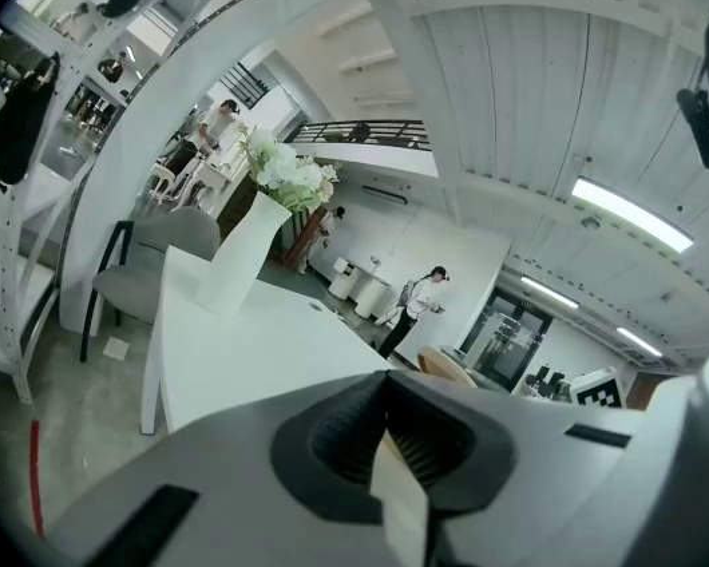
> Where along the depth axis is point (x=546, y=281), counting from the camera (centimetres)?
281.3
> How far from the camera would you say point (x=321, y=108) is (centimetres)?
513.3
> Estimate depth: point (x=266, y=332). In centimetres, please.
41.6
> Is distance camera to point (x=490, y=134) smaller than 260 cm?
Yep
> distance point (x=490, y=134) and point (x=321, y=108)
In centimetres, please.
595.9
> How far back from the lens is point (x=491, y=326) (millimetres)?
1895
